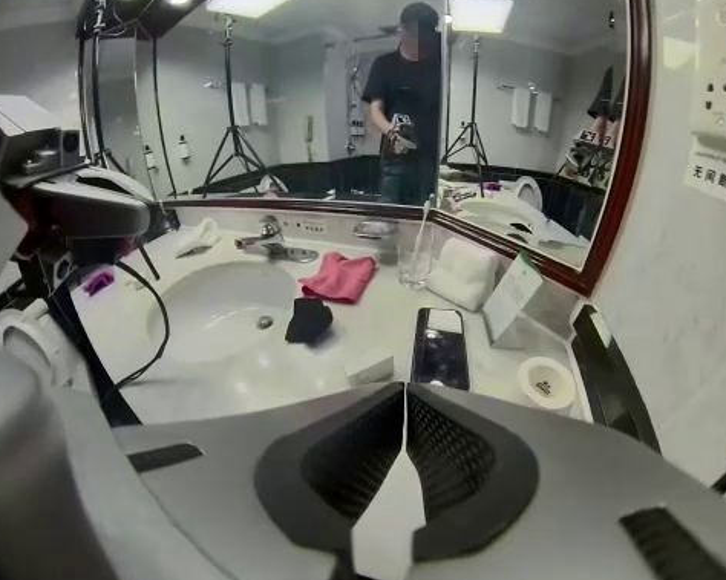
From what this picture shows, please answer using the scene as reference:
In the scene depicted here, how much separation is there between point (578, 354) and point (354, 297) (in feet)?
1.383

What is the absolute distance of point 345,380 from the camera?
0.334 m

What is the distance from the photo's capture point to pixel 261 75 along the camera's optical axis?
1.557m

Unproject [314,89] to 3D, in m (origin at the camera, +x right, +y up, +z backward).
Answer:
(-0.511, 1.751, -1.645)

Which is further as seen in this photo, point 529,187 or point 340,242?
point 529,187

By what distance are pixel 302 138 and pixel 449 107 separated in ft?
4.604

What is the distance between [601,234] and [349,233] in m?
0.584

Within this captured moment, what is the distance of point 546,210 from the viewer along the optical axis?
1.791 meters

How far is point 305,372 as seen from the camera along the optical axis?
35.2cm

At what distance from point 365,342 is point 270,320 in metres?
0.410

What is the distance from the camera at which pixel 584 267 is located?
0.251m

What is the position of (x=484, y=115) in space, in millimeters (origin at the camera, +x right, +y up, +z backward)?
(1042, 1576, -1538)

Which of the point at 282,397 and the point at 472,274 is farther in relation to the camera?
the point at 472,274

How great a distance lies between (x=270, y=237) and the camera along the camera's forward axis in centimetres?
63.0

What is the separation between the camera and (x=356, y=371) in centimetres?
29.8

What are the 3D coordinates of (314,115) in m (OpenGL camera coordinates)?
(-0.501, 1.557, -1.781)

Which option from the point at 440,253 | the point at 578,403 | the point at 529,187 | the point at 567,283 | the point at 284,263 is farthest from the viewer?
the point at 529,187

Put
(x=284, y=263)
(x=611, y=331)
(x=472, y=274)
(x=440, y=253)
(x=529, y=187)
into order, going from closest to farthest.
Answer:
(x=611, y=331)
(x=472, y=274)
(x=440, y=253)
(x=284, y=263)
(x=529, y=187)

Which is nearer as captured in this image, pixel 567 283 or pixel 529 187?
pixel 567 283

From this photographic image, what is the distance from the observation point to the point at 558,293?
304 mm

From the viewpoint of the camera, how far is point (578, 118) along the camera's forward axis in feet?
3.709

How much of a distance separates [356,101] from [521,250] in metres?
2.610

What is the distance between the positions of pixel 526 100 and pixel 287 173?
2.415 metres
